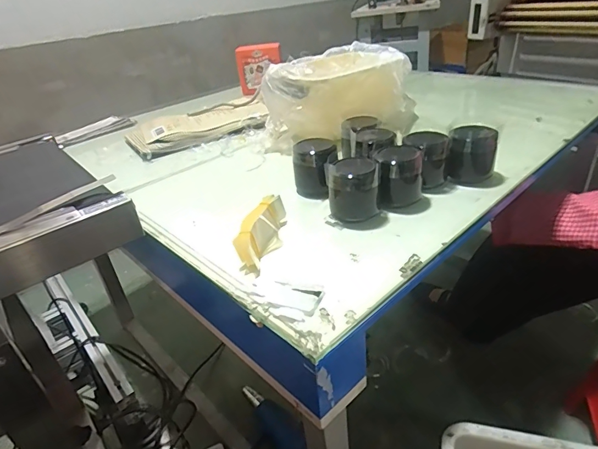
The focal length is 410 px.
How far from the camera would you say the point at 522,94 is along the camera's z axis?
90.0 centimetres

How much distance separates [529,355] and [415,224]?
0.664m

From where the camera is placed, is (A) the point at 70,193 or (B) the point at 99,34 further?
(B) the point at 99,34

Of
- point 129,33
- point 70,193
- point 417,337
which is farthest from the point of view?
point 129,33

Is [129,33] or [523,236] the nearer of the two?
[523,236]

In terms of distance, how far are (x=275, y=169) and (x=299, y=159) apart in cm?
15.5

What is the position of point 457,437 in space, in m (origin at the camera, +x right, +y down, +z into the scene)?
(0.210, 0.282, 0.538)

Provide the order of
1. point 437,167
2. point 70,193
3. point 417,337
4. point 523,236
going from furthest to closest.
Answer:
point 417,337
point 523,236
point 437,167
point 70,193

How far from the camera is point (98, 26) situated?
1.258m

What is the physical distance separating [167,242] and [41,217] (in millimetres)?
147

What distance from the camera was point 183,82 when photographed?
1.543 m

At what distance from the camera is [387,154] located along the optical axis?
1.796ft

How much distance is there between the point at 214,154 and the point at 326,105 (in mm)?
237

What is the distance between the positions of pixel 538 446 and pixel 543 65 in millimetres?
1062

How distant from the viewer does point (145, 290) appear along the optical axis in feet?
4.461

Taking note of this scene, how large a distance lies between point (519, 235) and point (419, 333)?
1.301 feet

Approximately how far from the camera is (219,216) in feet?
2.364

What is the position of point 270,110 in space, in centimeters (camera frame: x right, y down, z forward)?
(-5.2, -20.8, 74.1)

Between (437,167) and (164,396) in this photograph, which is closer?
(437,167)

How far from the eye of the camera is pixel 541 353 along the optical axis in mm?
942

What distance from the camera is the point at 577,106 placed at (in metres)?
0.802

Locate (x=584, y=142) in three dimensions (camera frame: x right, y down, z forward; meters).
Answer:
(0.624, -0.180, 0.888)

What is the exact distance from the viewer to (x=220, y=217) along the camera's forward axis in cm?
72.1
